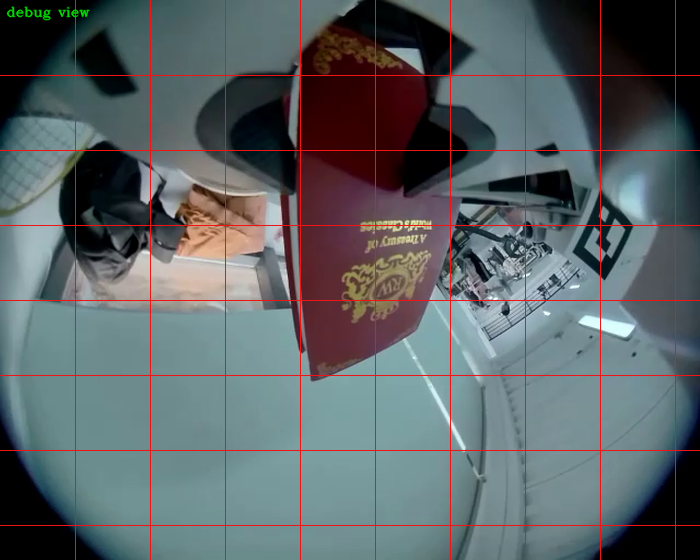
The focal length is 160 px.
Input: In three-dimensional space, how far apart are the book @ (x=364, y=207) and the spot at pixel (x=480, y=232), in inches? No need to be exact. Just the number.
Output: 57
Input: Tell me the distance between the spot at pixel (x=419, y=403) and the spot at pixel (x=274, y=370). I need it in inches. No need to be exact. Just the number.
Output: 34
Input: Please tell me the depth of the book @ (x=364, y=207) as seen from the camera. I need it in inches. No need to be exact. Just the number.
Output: 4
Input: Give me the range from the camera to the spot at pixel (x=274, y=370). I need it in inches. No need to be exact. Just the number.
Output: 17
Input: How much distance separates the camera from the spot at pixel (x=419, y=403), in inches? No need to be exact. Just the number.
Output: 31
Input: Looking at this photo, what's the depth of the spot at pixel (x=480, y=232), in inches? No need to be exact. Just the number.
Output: 42
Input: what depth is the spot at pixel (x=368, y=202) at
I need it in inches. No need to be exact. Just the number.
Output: 4
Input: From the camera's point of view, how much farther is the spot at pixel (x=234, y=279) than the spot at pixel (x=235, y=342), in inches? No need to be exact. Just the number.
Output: 13
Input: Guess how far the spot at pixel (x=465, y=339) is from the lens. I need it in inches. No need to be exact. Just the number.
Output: 91
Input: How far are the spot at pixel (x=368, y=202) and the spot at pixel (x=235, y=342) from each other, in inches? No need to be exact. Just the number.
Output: 21
